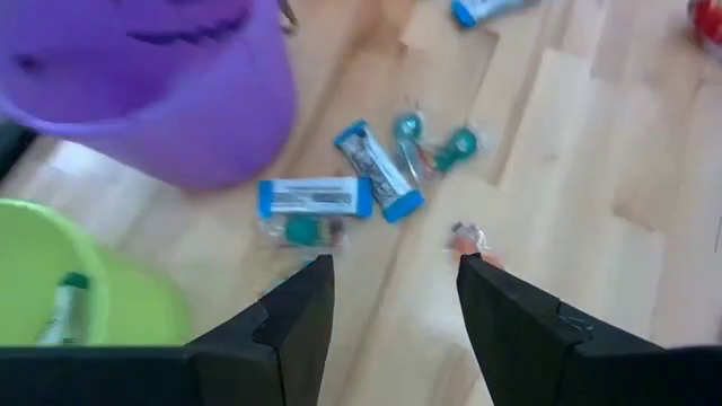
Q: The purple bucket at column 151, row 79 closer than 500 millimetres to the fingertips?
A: Yes.
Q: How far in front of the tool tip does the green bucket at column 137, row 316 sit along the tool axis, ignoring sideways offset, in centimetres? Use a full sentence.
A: In the pointing direction, the distance still to close between the jaws and the green bucket at column 137, row 316 is 8.0 centimetres.
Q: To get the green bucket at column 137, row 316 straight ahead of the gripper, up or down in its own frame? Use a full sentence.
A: For pointing at the green bucket at column 137, row 316, the required vertical shift in the end effector's frame is down.
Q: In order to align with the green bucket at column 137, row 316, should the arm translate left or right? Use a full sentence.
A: Relative to the end effector, the green bucket at column 137, row 316 falls on the left.
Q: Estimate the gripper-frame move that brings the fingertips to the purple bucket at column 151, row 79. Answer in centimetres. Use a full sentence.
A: The TCP reaches the purple bucket at column 151, row 79 after a tool-frame translation of 20.0 centimetres to the left, 5.2 centimetres up and 24.4 centimetres forward.
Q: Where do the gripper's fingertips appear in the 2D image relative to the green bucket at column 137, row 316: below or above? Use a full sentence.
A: In the 2D image, the gripper's fingertips are above the green bucket at column 137, row 316.
